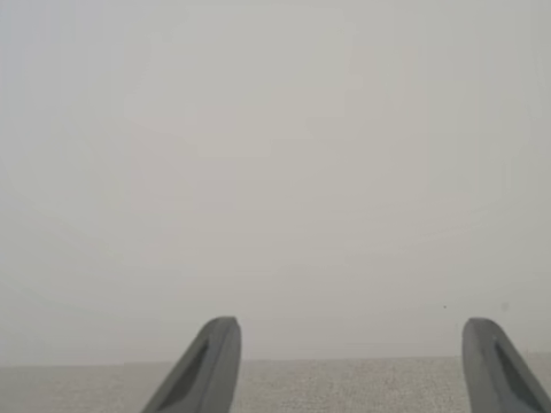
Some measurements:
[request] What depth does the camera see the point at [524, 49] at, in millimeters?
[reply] ~482 mm
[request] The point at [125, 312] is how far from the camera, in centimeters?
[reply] ~60.4 cm
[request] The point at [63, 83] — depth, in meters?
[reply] ~0.540 m
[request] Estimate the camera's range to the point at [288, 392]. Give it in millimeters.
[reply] ~379 mm
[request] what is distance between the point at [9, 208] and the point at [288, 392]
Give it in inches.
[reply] ~14.0 in
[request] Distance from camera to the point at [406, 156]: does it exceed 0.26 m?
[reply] yes
